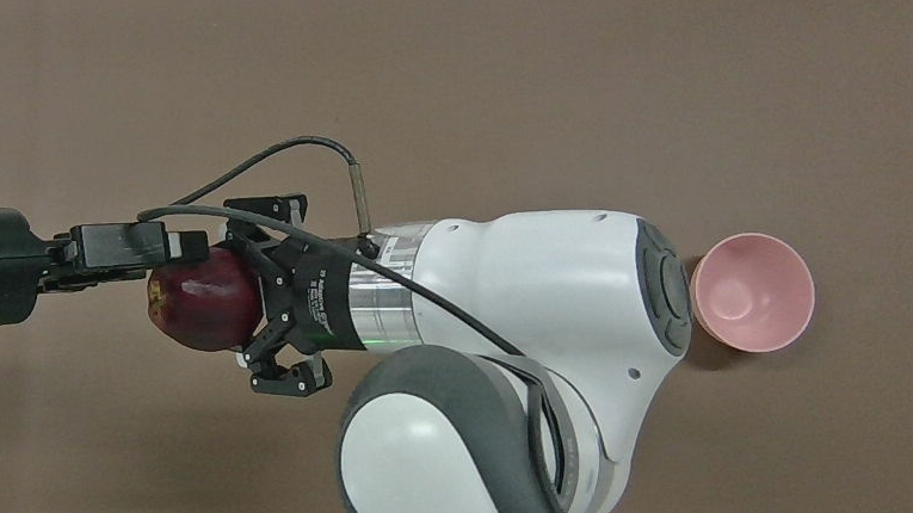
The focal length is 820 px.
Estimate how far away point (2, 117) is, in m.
0.89
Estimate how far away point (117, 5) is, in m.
0.92
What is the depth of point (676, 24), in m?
0.93
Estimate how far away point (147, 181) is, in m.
0.89
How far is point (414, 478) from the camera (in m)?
0.35
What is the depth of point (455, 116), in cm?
90.5
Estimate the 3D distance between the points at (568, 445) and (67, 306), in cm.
62.3
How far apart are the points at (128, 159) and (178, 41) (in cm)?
14.7
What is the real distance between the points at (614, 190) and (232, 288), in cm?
50.0
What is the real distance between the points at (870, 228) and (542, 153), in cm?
36.6
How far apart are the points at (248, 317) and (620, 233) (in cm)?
28.0
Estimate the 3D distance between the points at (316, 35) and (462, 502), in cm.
68.9
